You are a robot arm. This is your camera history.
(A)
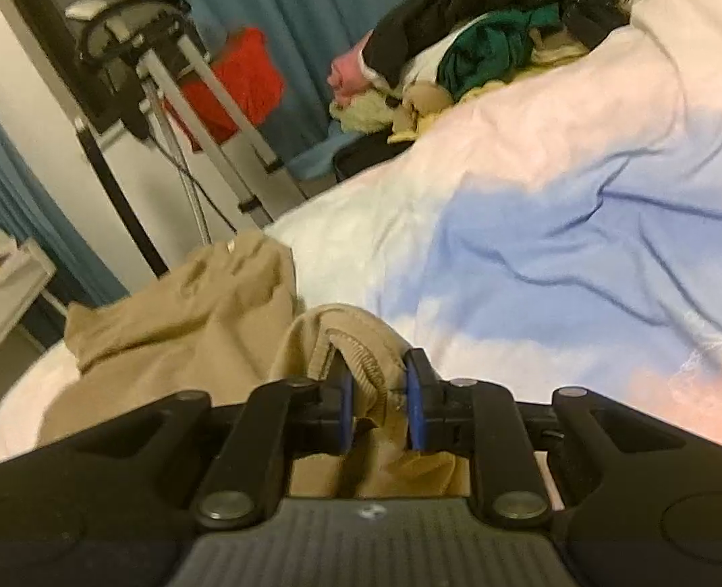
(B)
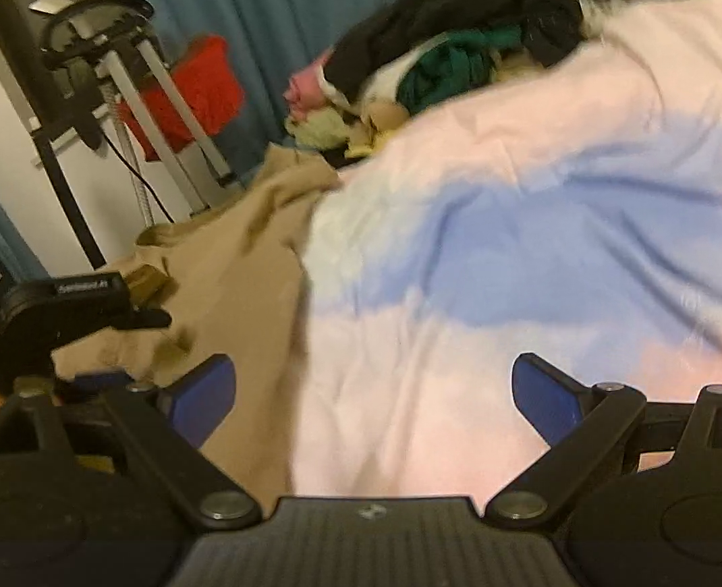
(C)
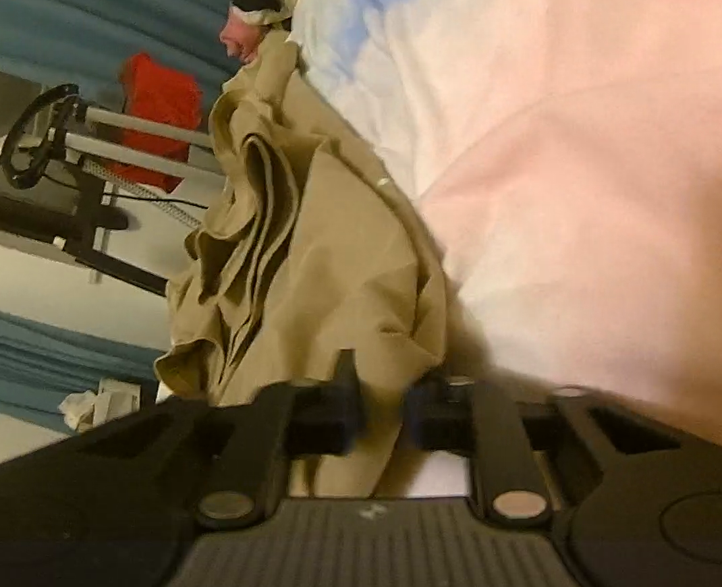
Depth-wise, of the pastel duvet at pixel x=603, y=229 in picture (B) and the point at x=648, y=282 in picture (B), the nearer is the point at x=648, y=282 in picture (B).
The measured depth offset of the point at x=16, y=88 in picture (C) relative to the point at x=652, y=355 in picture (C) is 127 cm.
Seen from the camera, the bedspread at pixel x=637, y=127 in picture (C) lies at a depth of 10 cm.
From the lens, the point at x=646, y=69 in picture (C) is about 10 cm away.
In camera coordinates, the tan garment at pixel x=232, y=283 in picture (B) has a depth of 38 cm.
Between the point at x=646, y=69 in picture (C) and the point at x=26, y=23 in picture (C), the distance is 163 cm.
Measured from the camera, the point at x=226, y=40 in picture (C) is 115 cm away.
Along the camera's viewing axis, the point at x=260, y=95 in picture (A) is 110 cm out.
